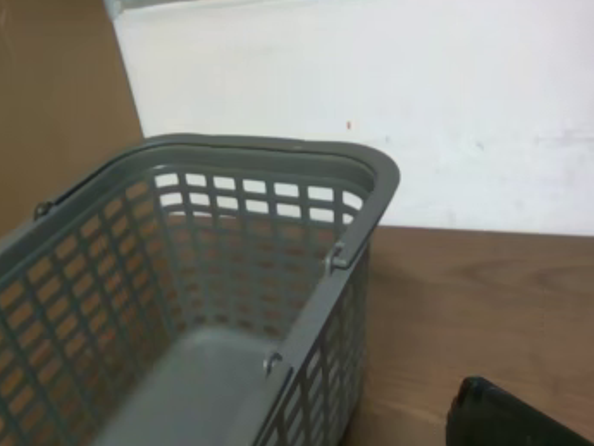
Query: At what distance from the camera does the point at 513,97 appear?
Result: About 0.745 metres
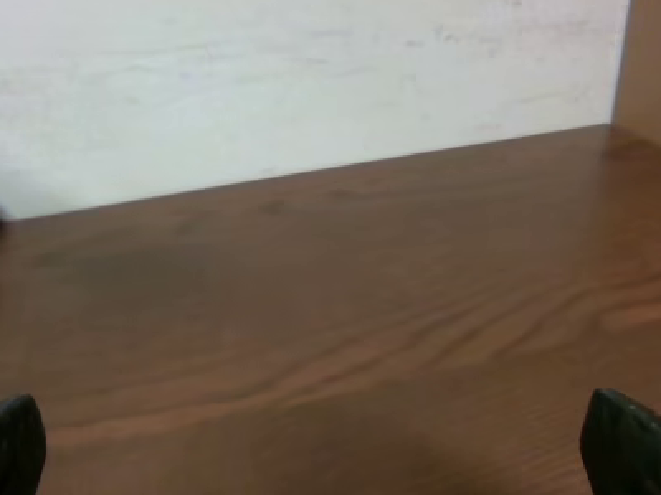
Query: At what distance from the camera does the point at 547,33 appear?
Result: About 0.592 metres
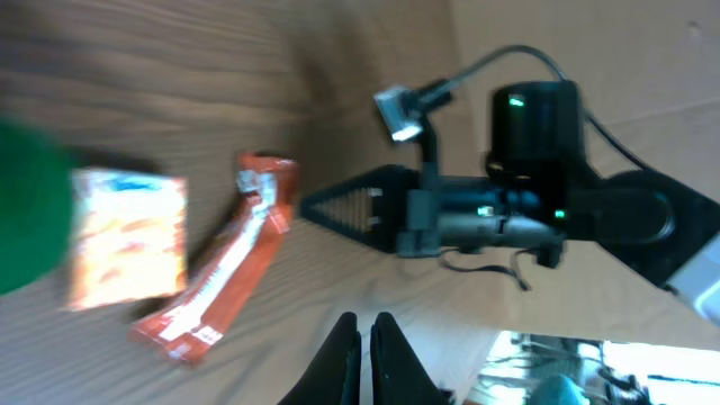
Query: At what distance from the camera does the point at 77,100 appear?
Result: About 0.210 metres
